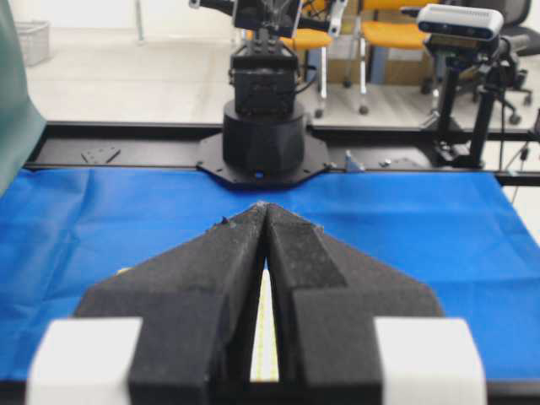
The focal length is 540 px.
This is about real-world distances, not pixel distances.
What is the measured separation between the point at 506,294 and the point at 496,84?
1.085 ft

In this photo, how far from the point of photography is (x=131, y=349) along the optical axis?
67mm

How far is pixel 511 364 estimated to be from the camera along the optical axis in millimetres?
492

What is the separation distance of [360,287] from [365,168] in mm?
762

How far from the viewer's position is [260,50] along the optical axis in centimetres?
67.1

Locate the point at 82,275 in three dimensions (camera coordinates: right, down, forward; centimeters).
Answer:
(-19.6, 8.4, 59.0)

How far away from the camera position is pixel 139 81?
3715 mm

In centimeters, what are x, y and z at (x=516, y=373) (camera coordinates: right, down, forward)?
(23.2, 15.8, 48.3)

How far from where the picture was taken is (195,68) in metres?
3.987

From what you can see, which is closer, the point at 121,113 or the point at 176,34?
the point at 121,113

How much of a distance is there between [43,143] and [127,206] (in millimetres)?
270

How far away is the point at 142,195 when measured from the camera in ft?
2.420

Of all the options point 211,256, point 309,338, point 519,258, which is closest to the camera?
point 309,338

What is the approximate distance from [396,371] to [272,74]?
63.7 cm

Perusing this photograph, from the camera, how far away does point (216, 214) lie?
2.295ft

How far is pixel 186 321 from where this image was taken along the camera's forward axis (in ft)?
0.235

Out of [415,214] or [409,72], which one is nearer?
[415,214]

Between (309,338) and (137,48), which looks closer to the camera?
(309,338)

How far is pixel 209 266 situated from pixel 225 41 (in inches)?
179.81

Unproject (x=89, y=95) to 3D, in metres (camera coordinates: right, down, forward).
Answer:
(-1.107, -0.669, 3.465)

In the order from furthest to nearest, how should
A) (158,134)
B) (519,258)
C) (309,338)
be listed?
(158,134)
(519,258)
(309,338)

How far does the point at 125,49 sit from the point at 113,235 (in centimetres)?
402.7

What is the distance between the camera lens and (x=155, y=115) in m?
3.202
